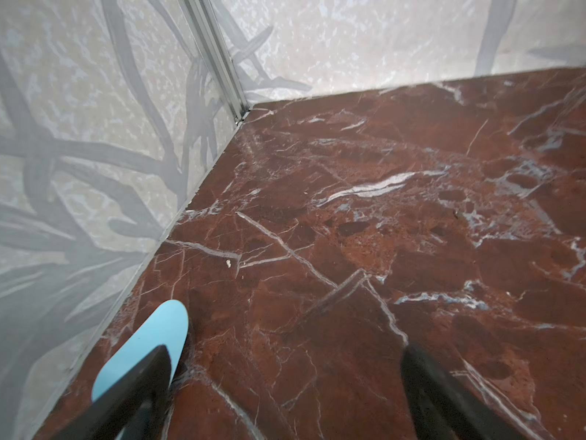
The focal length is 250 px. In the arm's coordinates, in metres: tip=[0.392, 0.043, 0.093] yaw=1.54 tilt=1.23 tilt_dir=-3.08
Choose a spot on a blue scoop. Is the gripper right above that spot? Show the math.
Blue scoop: pixel (149, 331)
Where the gripper would land: (321, 402)
Offset right in the picture ≈ -0.131 m
Offset up in the picture ≈ 0.049 m
Picture right, in the arm's axes = (cos(yaw), sin(yaw)) = (cos(1.54), sin(1.54)) = (0.031, 1.000)
Picture up, in the arm's axes = (-sin(yaw), cos(yaw)) = (-1.000, 0.031)
Move = offset right × picture right + offset up × picture up = -0.131 × (0.031, 1.000) + 0.049 × (-1.000, 0.031) = (-0.053, -0.129) m
Target = tip + move = (0.392, 0.043) + (-0.053, -0.129) = (0.339, -0.086) m
Distance to move = √((-0.053)² + (-0.129)²) = 0.139 m
Lined up (within 0.02 m)? 0.139 ≥ 0.02, so no
